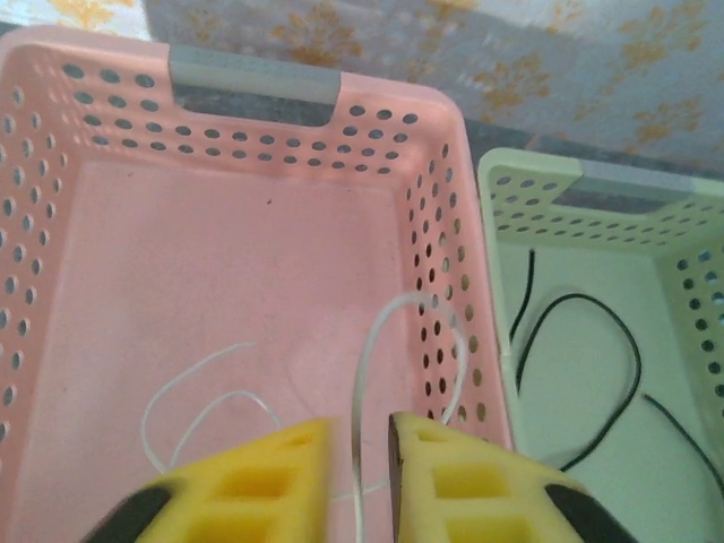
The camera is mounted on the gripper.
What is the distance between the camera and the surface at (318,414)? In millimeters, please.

237 mm

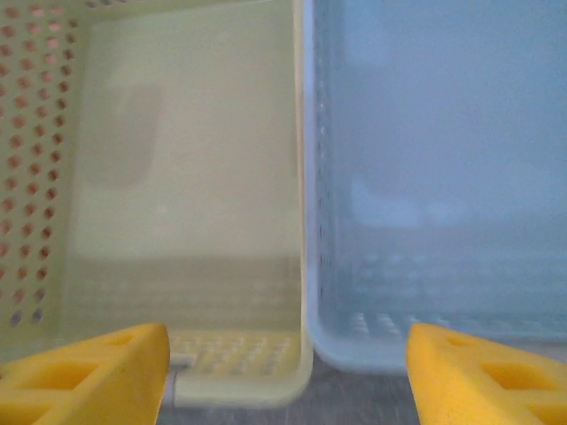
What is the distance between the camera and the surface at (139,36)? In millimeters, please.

297 mm

